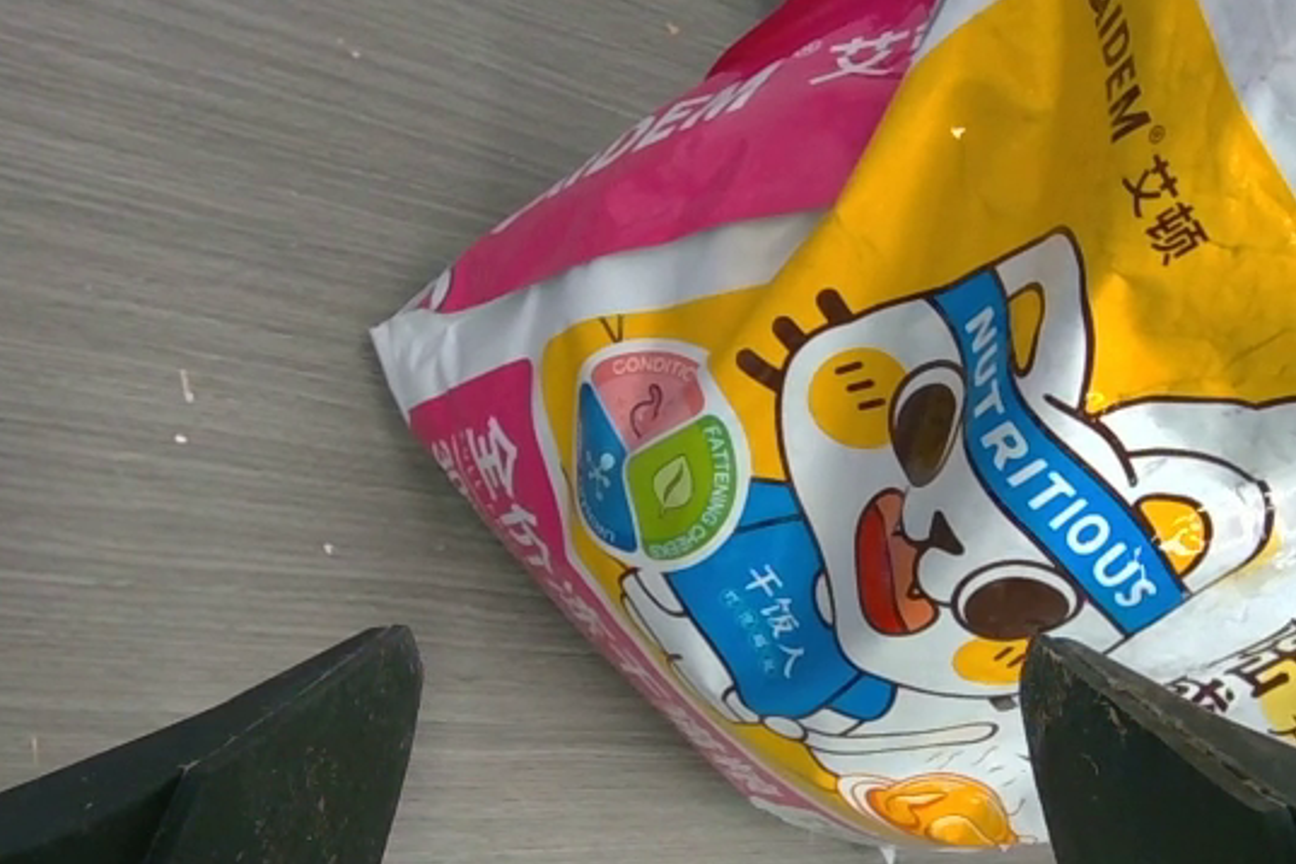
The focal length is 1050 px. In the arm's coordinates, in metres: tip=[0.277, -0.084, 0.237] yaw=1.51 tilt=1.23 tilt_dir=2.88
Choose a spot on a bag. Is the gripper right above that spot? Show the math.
Bag: pixel (1072, 319)
Going straight down, the gripper lands at: (377, 769)
Gap right in the picture ≈ 0.057 m
Gap up in the picture ≈ 0.060 m
Picture right, in the arm's axes = (cos(yaw), sin(yaw)) = (cos(1.51), sin(1.51)) = (0.061, 0.998)
Picture up, in the arm's axes = (-sin(yaw), cos(yaw)) = (-0.998, 0.061)
Move = gap right × picture right + gap up × picture up = 0.057 × (0.061, 0.998) + 0.060 × (-0.998, 0.061) = (-0.056, 0.061) m
New position = tip + move = (0.277, -0.084) + (-0.056, 0.061) = (0.221, -0.023) m
Distance to move = √((-0.056)² + 0.061²) = 0.083 m
Lined up (within 0.02 m)? 0.083 ≥ 0.02, so no
